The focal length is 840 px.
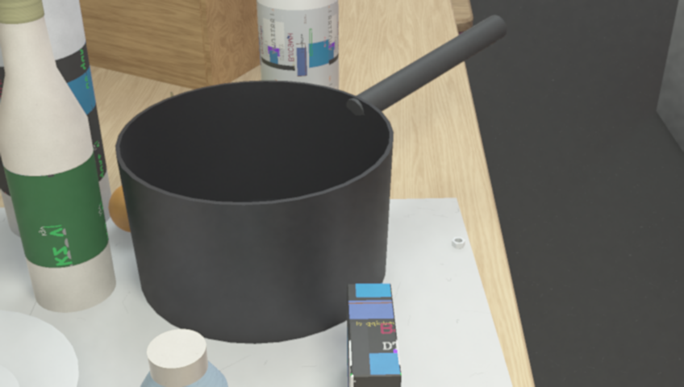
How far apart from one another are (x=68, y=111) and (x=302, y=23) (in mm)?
265

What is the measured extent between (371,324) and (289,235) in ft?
0.279

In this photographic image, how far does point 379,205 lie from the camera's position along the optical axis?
0.586m

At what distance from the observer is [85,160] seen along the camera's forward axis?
57.1 cm

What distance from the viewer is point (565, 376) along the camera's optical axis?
150.8 centimetres

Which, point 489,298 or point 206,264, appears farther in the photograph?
point 489,298

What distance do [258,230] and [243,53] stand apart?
50.7cm

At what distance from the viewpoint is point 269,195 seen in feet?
2.434

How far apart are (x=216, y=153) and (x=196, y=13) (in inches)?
10.54

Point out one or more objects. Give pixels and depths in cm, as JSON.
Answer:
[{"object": "box", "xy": [372, 337], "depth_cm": 48.2}, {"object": "pot", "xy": [268, 158], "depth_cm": 72.4}, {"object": "bottle", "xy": [51, 168], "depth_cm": 55.4}]

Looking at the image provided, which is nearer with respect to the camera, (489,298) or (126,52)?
(489,298)

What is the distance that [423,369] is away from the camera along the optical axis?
0.558 m

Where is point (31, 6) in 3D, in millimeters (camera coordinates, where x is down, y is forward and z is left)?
(-116, 517, 192)

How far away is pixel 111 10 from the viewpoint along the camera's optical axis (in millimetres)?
975

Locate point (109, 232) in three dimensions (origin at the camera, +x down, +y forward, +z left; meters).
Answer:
(0.033, 0.705, 0.196)

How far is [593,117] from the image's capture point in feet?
8.040

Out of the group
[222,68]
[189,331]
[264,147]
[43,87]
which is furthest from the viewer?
[222,68]

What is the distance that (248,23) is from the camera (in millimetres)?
989
